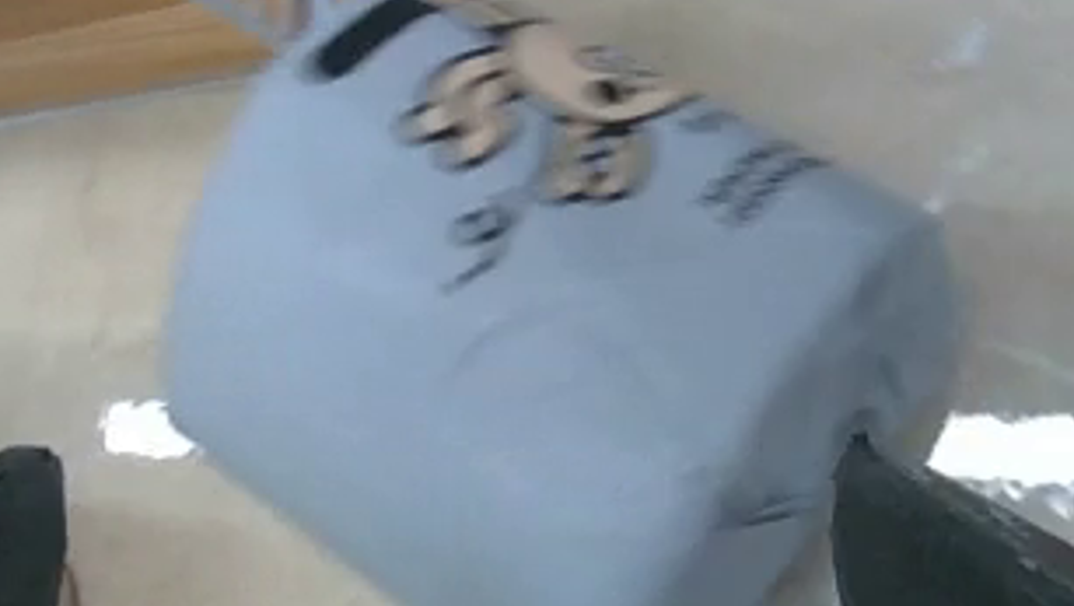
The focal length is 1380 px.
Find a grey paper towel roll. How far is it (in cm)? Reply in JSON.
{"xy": [547, 334], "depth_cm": 21.6}
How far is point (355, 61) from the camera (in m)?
0.244
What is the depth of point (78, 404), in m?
0.374
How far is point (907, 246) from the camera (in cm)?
21.7
